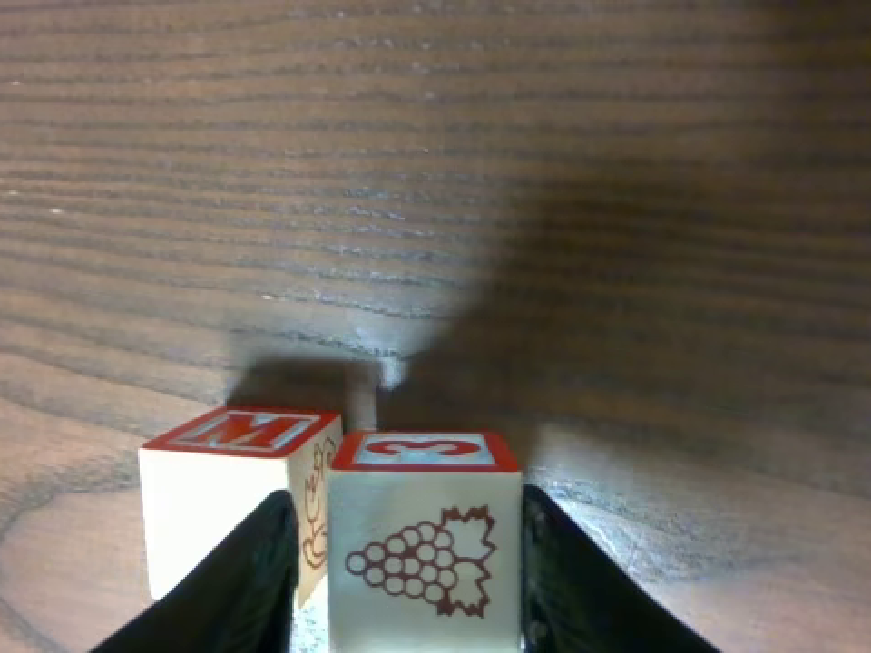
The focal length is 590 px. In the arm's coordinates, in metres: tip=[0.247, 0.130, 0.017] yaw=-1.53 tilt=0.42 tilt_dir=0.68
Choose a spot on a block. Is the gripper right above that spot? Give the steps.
Block: pixel (423, 487)
Where the gripper would land: (394, 539)
Offset right in the image ≈ 0.006 m
Offset up in the image ≈ 0.011 m
Image right, in the arm's axes = (cos(yaw), sin(yaw)) = (cos(-1.53), sin(-1.53)) = (0.041, -0.999)
Image up, in the arm's axes = (-sin(yaw), cos(yaw)) = (0.999, 0.041)
Move = offset right × image right + offset up × image up = 0.006 × (0.041, -0.999) + 0.011 × (0.999, 0.041) = (0.011, -0.006) m
Target = tip + move = (0.247, 0.130) + (0.011, -0.006) = (0.258, 0.124) m
Distance to move = √(0.011² + (-0.006)²) = 0.013 m
Lined up (within 0.02 m)? 0.013 < 0.02, so yes
